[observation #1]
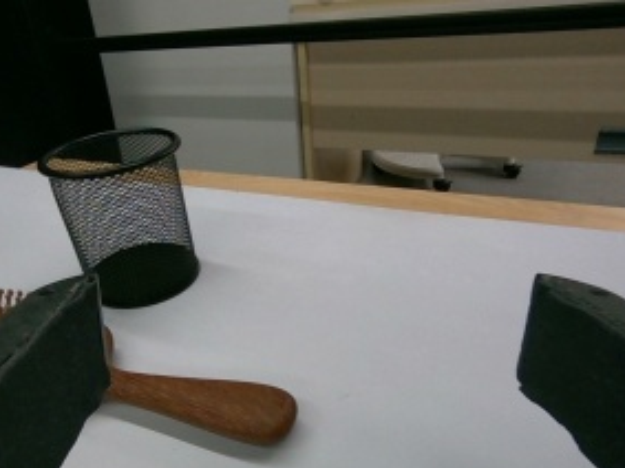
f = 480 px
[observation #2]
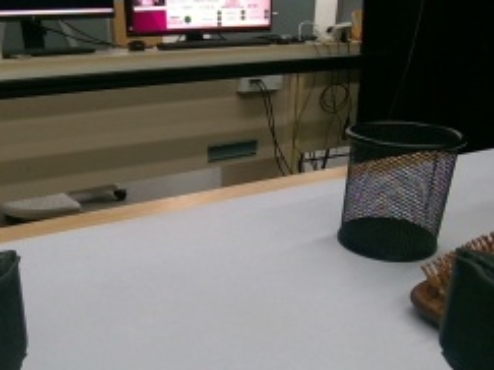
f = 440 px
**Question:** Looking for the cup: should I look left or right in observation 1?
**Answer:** Left.

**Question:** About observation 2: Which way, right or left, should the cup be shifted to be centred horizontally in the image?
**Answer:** Left.

